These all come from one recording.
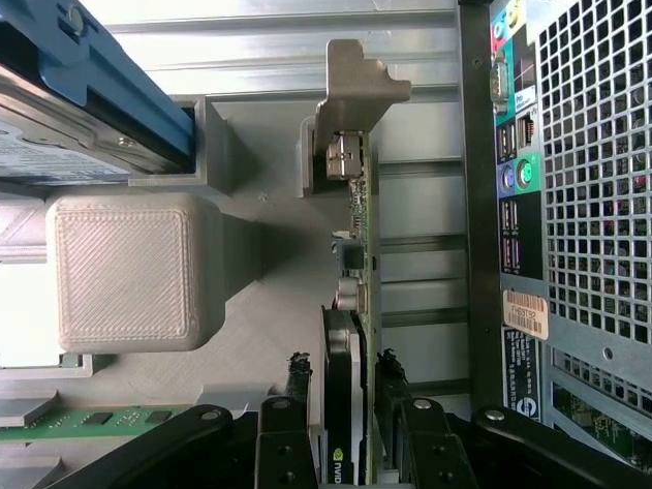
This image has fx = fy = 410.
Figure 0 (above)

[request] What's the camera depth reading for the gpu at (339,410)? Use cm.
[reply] around 13.7 centimetres
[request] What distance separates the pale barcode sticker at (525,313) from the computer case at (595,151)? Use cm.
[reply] around 7.7 centimetres
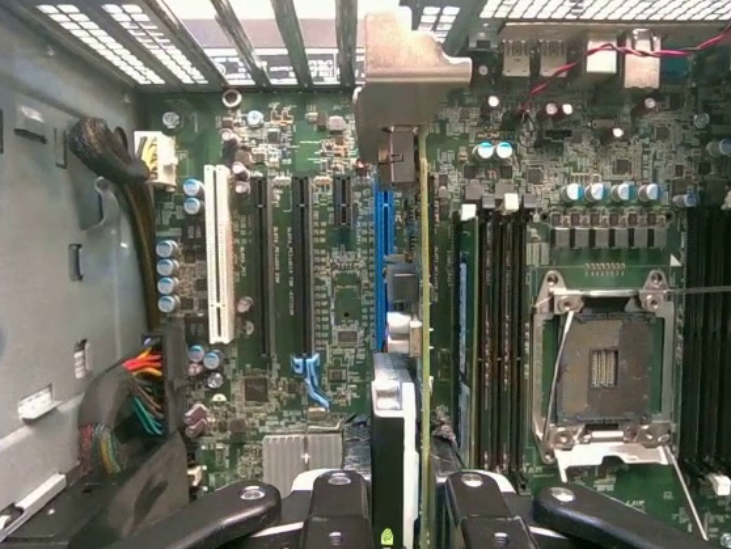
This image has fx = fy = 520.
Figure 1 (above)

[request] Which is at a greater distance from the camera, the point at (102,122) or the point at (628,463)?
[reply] the point at (628,463)
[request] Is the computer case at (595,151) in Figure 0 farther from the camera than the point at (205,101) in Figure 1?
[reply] no
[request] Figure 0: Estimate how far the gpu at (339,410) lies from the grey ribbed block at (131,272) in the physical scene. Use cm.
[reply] around 9.3 centimetres
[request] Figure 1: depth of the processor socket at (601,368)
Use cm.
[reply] around 27.0 centimetres
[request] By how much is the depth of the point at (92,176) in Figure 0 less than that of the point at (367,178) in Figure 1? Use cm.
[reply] 8.4 centimetres
